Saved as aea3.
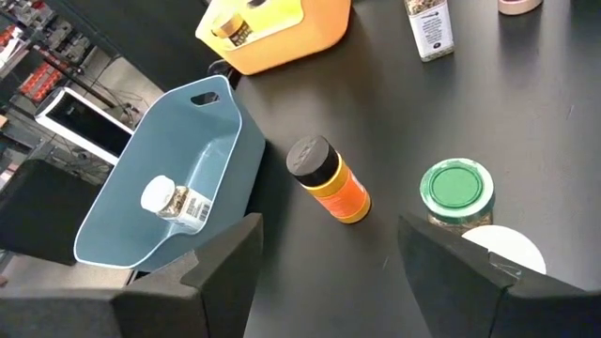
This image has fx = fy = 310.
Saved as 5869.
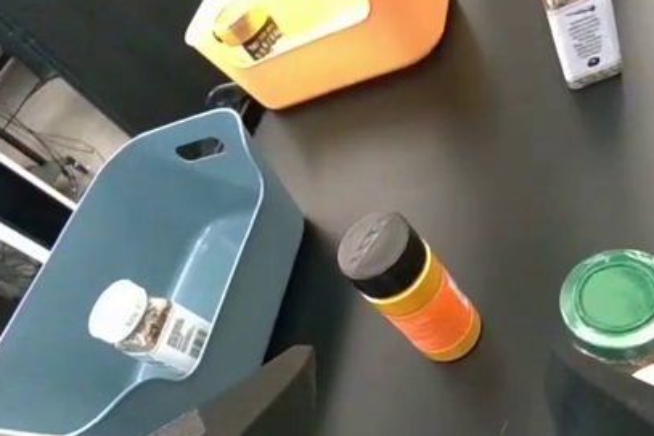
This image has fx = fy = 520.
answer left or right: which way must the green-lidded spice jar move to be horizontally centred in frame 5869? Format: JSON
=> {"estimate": "left"}
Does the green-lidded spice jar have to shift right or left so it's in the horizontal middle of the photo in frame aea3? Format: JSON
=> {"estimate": "left"}
